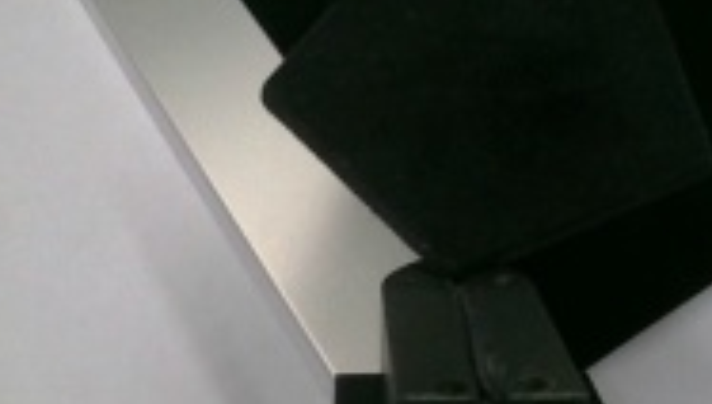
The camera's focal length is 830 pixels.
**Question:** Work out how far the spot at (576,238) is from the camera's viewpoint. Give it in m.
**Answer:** 0.169 m.

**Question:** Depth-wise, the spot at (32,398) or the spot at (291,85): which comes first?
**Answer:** The spot at (291,85).

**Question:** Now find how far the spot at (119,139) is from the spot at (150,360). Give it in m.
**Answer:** 0.053 m.

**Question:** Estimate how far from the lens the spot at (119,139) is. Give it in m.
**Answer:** 0.190 m.

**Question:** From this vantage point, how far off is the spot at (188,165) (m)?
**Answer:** 0.185 m.

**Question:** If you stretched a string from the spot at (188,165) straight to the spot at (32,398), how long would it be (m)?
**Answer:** 0.059 m.

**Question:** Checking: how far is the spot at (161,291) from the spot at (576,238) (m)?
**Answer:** 0.087 m.

